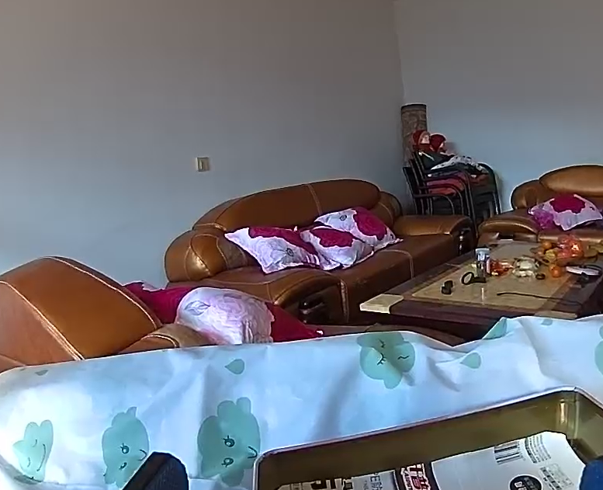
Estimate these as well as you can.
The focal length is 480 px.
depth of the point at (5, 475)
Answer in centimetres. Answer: Looks like 30.4 cm.
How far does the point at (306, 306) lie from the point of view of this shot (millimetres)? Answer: Somewhere near 2199 mm.
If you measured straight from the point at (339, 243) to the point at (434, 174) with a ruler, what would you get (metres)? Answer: Close to 1.696 m.
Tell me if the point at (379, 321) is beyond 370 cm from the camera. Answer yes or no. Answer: No
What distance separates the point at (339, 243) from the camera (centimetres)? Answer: Roughly 282.4 cm.
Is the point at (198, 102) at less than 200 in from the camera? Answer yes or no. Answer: Yes
